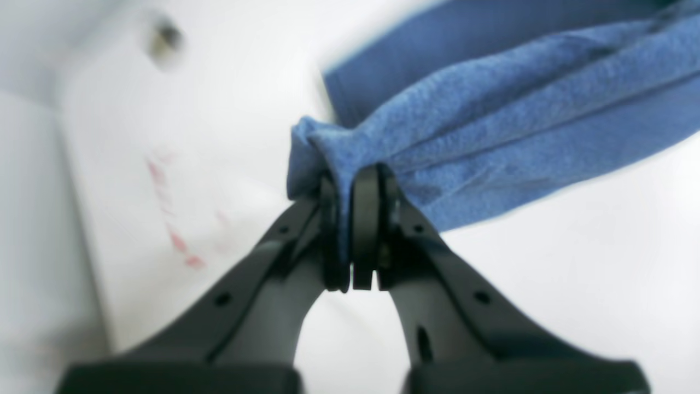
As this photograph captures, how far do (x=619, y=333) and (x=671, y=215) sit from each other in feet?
0.343

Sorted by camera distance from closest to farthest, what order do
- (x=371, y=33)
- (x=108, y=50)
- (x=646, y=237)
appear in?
1. (x=646, y=237)
2. (x=371, y=33)
3. (x=108, y=50)

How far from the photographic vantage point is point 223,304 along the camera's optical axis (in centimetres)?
6.2

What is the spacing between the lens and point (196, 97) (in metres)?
0.443

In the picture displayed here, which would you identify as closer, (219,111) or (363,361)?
(363,361)

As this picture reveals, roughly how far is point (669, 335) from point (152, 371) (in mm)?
341

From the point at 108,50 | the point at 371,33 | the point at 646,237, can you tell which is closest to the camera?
the point at 646,237

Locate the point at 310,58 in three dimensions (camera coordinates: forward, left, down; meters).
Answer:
(0.380, 0.058, -0.182)

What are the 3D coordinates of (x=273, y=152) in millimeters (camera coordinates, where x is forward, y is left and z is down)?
(378, 104, -60)

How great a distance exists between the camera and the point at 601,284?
0.246 m

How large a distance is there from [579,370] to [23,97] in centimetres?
87.5

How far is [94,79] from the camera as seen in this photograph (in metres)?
0.545

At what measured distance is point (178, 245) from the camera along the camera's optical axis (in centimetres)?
40.5

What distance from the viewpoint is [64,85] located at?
1.894 ft

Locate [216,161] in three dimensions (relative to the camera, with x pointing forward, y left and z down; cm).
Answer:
(41.0, 19.3, -5.3)

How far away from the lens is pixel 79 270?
492 mm

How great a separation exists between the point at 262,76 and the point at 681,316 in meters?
0.494

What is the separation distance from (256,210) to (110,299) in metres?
0.277

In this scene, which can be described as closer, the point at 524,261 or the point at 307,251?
the point at 307,251

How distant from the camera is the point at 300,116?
0.372 metres

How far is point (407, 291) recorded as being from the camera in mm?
88

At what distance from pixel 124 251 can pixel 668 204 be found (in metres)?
0.637
